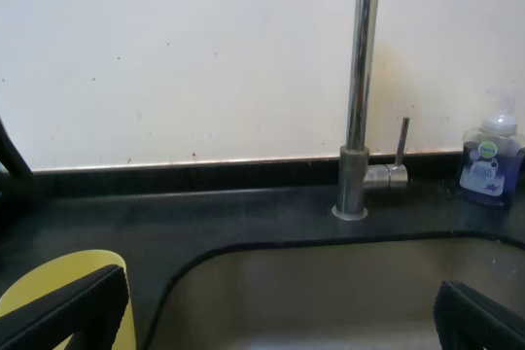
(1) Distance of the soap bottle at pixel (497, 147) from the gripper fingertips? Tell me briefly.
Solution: It's 0.44 m.
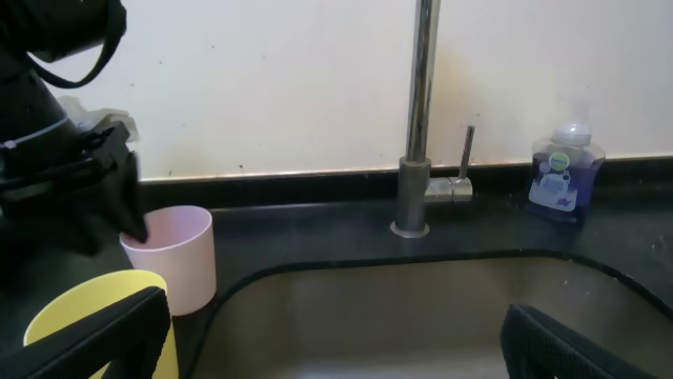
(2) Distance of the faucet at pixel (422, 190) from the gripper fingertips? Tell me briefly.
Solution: It's 0.32 m.
